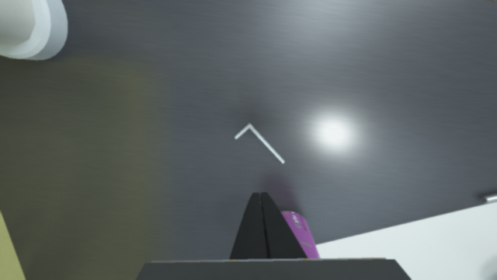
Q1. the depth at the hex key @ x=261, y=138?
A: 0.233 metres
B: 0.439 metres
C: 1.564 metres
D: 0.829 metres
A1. A

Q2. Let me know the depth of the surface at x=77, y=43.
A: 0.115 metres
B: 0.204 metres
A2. B

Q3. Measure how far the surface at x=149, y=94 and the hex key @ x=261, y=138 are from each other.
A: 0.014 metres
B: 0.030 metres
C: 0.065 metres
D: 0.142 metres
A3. D

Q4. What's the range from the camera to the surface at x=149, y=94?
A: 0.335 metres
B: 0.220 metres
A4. B

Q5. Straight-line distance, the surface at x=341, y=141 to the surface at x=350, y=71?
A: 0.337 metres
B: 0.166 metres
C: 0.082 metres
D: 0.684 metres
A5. C

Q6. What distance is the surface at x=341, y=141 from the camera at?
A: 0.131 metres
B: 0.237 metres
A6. B

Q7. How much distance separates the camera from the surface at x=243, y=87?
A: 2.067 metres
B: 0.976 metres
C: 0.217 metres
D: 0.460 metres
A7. C

